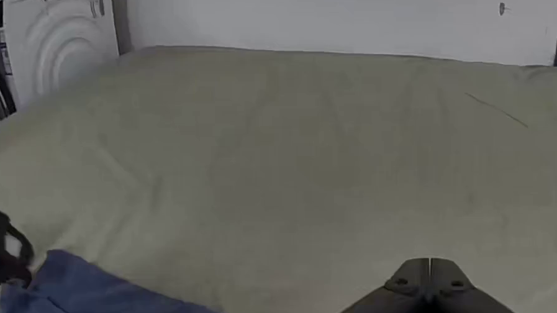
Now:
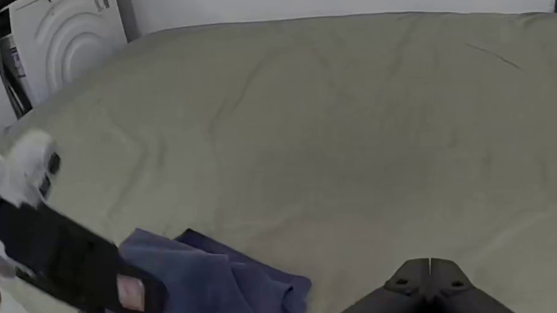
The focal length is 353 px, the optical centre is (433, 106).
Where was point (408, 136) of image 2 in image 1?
[423, 195]
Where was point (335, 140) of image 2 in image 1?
[346, 193]
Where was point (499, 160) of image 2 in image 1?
[515, 224]
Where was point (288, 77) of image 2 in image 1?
[292, 117]
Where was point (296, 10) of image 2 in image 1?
[296, 41]
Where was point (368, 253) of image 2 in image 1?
hidden
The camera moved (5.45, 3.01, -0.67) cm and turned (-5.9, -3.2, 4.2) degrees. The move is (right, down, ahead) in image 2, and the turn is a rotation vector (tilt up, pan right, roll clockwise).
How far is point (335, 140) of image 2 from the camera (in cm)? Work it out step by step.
In image 1: (346, 193)
Lens distortion: small
Corrected for the turn = (346, 193) rotated by (5.9, 3.2, -4.2) degrees = (373, 160)
Disparity in x = 373 - 335 = 38 px
Pixels from centre = 373 - 433 = -60 px
Depth = (focal length * move right - pixels from centre * move ahead) / disparity = (353 * 5.45 - (-60) * (-0.67)) / 38 = (1923.85 - 40.2) / 38 = 1883.65 / 38 = 49.6 cm
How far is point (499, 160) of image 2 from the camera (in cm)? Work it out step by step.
In image 1: (515, 224)
Lens distortion: too large to triangulate
Estimated depth ~ 44.8 cm
